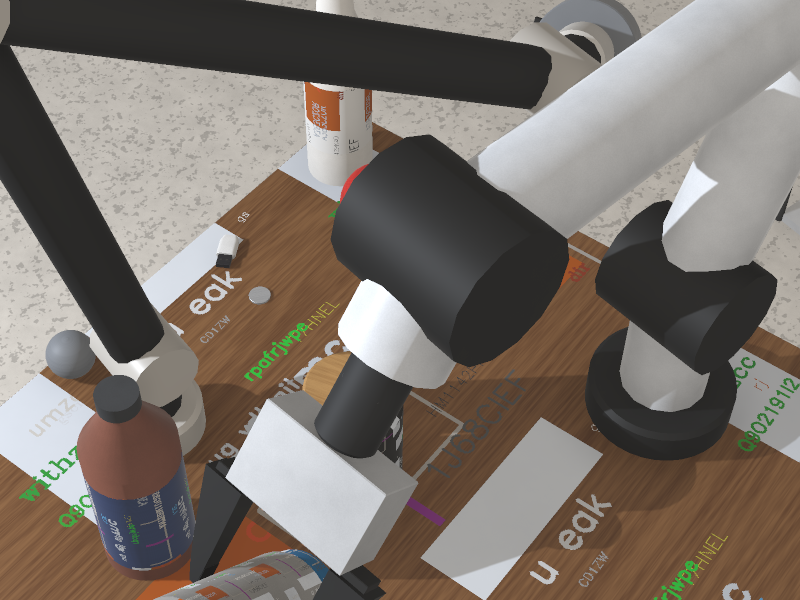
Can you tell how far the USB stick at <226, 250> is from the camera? about 1257 mm
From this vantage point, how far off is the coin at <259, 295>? about 1231 mm
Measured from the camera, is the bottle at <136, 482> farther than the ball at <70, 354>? nope
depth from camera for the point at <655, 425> about 1106 mm
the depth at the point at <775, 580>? about 1059 mm
